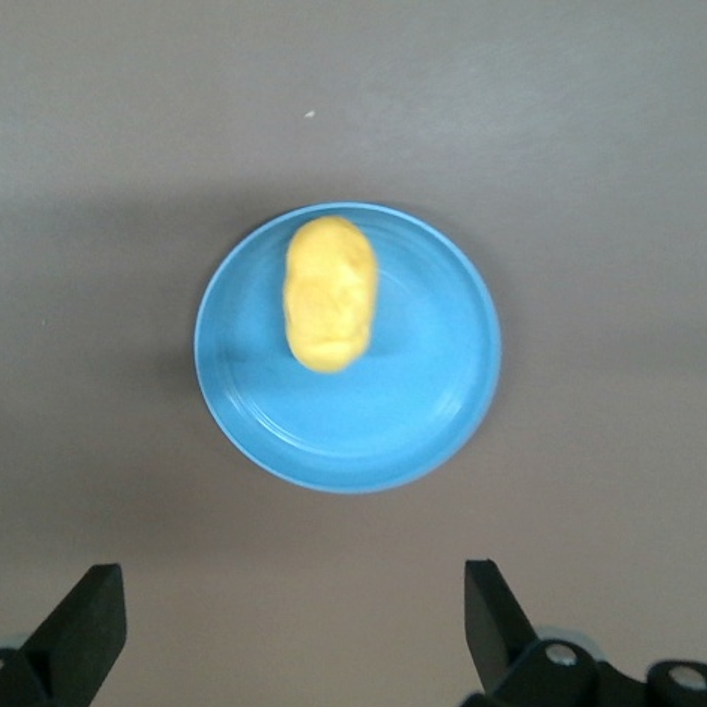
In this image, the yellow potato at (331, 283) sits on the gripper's right.
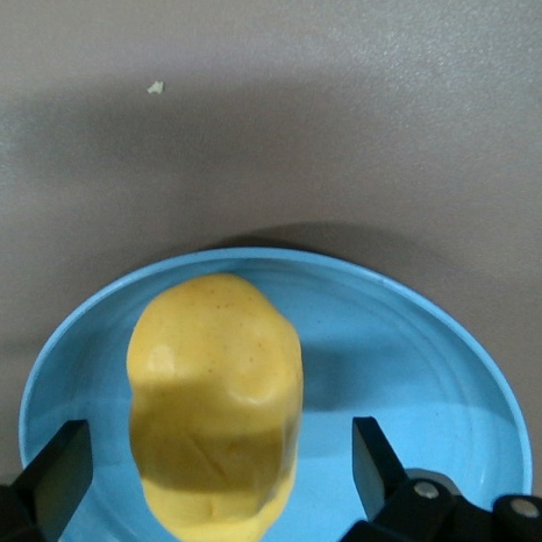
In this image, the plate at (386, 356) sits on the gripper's right.
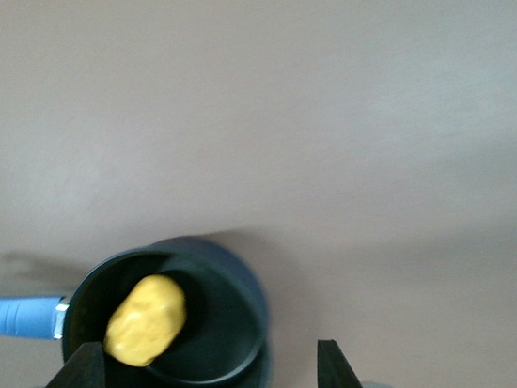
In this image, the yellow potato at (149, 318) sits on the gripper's left.
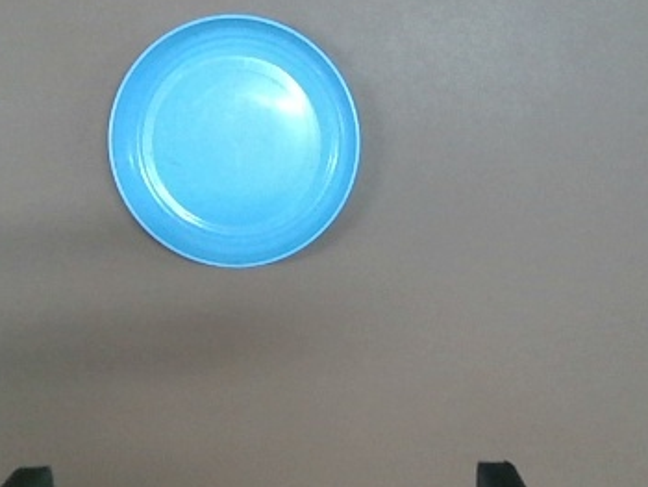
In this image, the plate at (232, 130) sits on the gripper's left.
